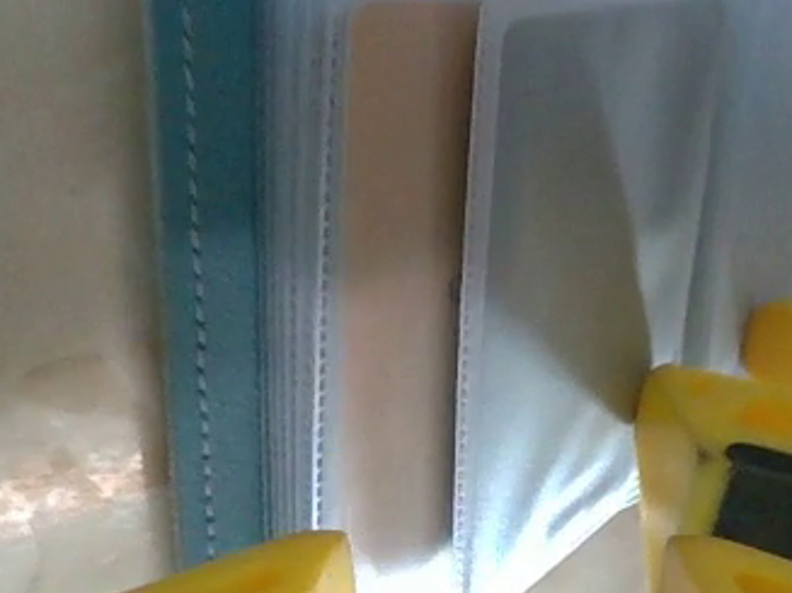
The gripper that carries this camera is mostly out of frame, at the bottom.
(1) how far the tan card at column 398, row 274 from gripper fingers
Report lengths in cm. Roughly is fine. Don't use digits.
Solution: four centimetres
